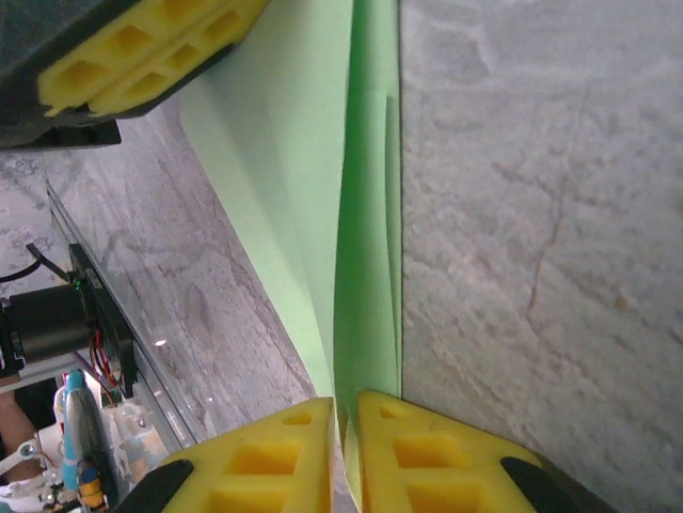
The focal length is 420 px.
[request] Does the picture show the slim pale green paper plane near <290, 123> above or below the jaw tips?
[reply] The slim pale green paper plane near <290, 123> appears above the jaw tips in the picture.
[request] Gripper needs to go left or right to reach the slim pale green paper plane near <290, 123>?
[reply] Pretty sure it's left.
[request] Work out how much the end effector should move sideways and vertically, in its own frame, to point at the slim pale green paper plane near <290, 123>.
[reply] The gripper should go 1.2 cm to the left and 6.0 cm up.
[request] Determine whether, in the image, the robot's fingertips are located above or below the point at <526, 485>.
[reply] In the image, the robot's fingertips are above the point at <526, 485>.
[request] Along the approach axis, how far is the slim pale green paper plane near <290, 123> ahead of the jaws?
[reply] Around 1.9 cm to go.
